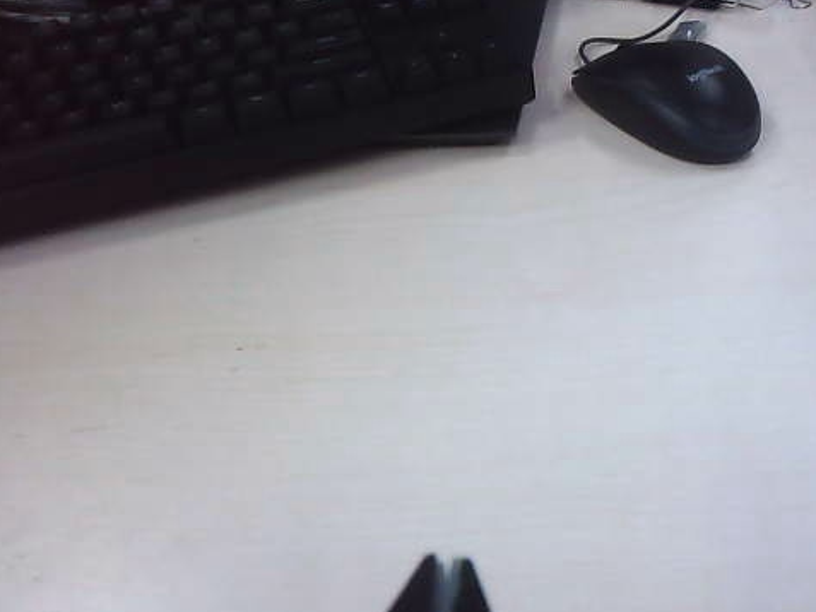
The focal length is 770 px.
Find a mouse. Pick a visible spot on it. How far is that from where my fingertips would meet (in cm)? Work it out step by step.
Where the fingertips would meet: pixel (446, 567), depth ~ 9.5 cm
Mouse: pixel (669, 100), depth ~ 36.1 cm
Forward = object depth - fingertip depth = 36.1 - 9.5 = 26.6 cm
Right of the fingertips ~ 7.8 cm
Down from the fingertips ~ -11.1 cm
Straight-line distance = sqrt(forward**2 + right**2 + down**2) = sqrt(26.6**2 + 7.8**2 + (-11.1)**2) = 29.9 cm
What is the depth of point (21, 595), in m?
0.218
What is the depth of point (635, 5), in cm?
51.7
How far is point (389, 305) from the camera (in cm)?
30.3
